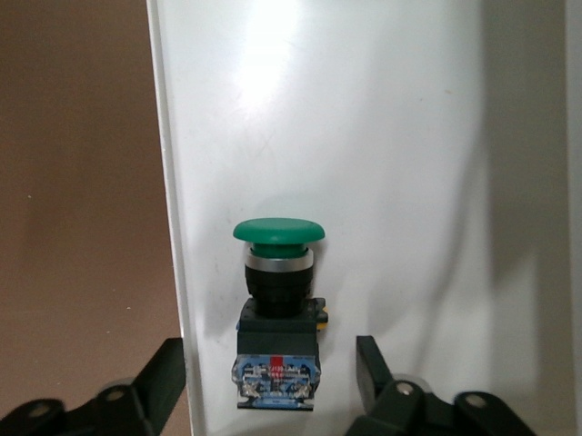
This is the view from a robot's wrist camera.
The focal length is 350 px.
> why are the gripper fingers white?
They aren't white, the gripper fingers are black.
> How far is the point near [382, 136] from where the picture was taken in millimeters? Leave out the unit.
164
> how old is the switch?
Can't tell from the photo.
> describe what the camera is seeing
A push-button switch with a green mushroom-shaped cap lies on a shiny white surface beside a brown area, with two black gripper fingers at the bottom of the view.
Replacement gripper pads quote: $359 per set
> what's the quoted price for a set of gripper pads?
$359 per set
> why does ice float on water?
Ice is less dense than liquid water because water expands as it freezes.
